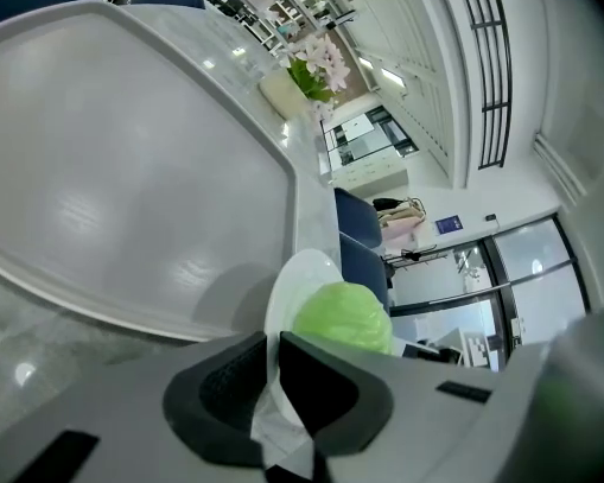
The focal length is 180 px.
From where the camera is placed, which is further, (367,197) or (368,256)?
(367,197)

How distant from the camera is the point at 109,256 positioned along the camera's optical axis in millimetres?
70

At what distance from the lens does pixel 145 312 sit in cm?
8.2

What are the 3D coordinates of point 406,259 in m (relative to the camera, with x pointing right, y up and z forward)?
(1.871, -0.303, 3.048)

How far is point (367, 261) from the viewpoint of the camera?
20.99 inches

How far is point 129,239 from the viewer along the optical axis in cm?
8.3

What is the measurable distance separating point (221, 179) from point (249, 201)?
4.3 centimetres

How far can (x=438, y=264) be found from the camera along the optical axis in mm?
2992

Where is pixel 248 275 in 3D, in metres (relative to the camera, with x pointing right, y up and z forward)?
(-0.053, -0.035, 0.172)

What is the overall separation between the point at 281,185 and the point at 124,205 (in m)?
0.216

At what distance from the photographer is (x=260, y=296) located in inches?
7.03

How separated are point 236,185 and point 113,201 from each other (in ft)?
0.412

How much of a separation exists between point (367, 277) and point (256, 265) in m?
0.407

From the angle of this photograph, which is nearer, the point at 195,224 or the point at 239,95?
the point at 195,224

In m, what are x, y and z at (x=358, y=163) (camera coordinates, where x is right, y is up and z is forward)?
(1.435, 1.921, 4.238)

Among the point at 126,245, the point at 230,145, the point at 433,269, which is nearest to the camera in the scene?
the point at 126,245

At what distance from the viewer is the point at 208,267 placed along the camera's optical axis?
13.4 cm

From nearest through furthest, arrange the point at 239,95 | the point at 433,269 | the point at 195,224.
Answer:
the point at 195,224
the point at 239,95
the point at 433,269

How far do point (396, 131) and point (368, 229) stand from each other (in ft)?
18.265

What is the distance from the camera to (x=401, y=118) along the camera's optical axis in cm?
440.0

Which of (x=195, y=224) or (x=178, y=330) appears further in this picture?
(x=195, y=224)

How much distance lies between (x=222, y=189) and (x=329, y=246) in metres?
0.310

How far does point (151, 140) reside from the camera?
0.105 metres
